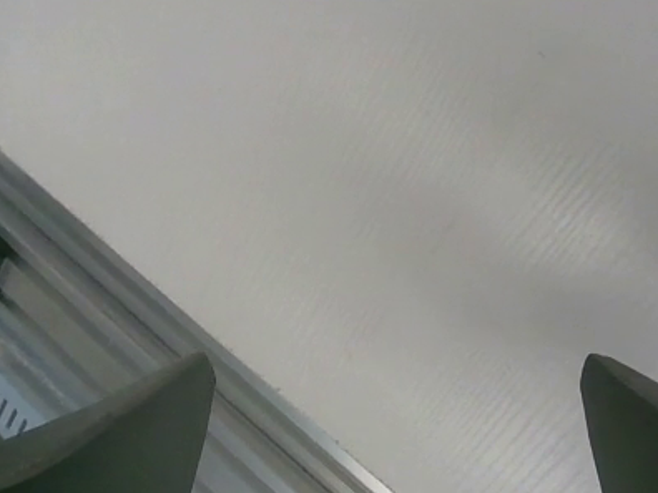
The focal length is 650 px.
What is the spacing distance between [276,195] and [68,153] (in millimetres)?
155

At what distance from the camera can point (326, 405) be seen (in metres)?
0.354

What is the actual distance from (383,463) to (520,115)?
0.632ft

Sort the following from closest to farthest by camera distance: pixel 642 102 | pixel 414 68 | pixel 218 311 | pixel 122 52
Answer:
pixel 642 102, pixel 414 68, pixel 218 311, pixel 122 52

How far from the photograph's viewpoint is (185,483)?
0.136m

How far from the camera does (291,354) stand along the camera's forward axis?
364mm

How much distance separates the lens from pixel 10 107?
45.8cm

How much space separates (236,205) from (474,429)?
181 mm

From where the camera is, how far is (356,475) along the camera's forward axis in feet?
1.135

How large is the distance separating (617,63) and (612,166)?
0.046 metres

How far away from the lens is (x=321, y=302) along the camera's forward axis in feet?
1.164

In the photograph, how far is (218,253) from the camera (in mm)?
385

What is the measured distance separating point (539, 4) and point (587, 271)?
0.127 metres

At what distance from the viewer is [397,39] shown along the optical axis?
335 mm

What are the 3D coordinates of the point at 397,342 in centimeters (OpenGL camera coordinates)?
(3.6, -5.1, -33.5)

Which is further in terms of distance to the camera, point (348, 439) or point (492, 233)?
point (348, 439)

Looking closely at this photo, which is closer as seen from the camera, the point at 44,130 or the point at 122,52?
the point at 122,52

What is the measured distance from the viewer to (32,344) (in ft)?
1.483

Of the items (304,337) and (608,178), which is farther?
(304,337)

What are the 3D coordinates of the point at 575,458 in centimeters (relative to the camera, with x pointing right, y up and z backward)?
(11.9, -10.2, -29.5)

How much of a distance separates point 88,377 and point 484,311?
0.264m

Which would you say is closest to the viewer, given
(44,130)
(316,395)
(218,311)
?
(316,395)

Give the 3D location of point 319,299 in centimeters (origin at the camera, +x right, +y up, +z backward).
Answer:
(-0.4, -2.9, -35.5)
